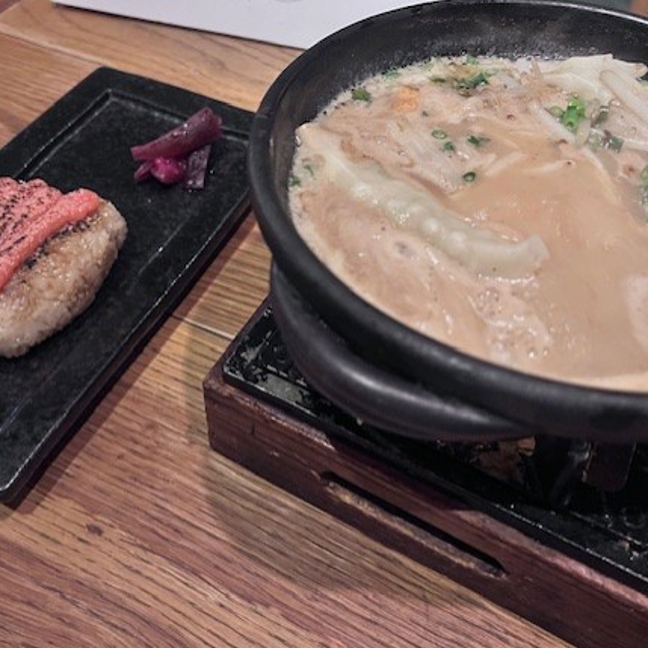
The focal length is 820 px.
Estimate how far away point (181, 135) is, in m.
0.389
